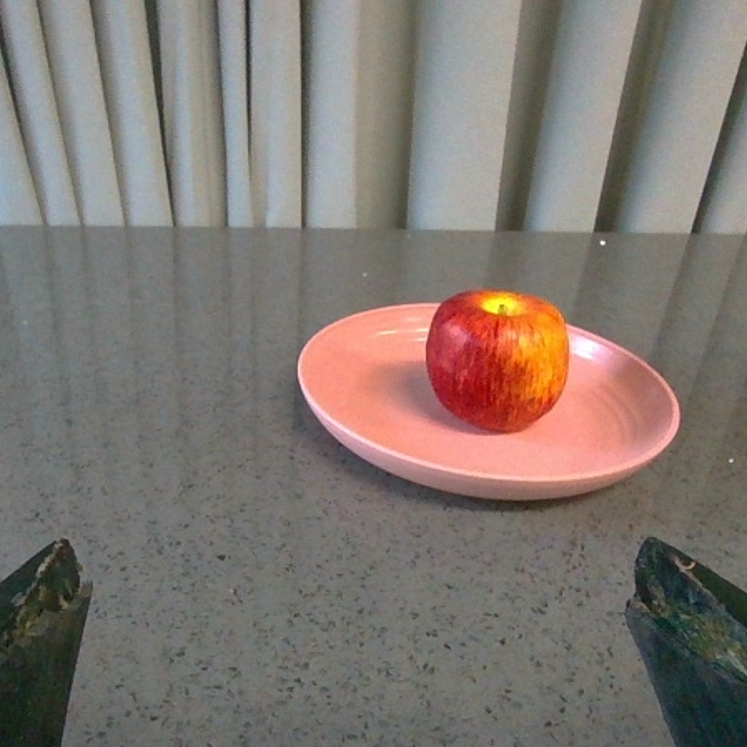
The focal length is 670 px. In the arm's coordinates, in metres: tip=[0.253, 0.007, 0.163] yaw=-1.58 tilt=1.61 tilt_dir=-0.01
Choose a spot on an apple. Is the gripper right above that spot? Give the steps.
Apple: at (498, 356)
Where the gripper would land: below the picture
Offset right in the picture ≈ 0.092 m
Offset up in the picture ≈ 0.206 m
Picture right, in the arm's axes = (cos(yaw), sin(yaw)) = (cos(-1.58), sin(-1.58)) = (-0.009, -1.000)
Picture up, in the arm's axes = (-sin(yaw), cos(yaw)) = (1.000, -0.009)
Move = offset right * picture right + offset up * picture up = 0.092 * (-0.009, -1.000) + 0.206 * (1.000, -0.009) = (0.205, -0.094) m
Goal = tip + move = (0.253, 0.007) + (0.205, -0.094) = (0.458, -0.087) m
Distance to move = sqrt(0.205^2 + (-0.094)^2) = 0.226 m
Lined up (within 0.02 m)? 0.226 >= 0.02, so no
